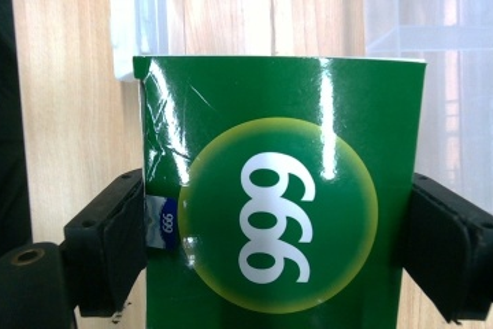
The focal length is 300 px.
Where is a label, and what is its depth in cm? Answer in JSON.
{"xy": [277, 202], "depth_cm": 8.0}
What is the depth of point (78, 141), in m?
0.254
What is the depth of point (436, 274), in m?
0.073
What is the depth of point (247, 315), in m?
0.087
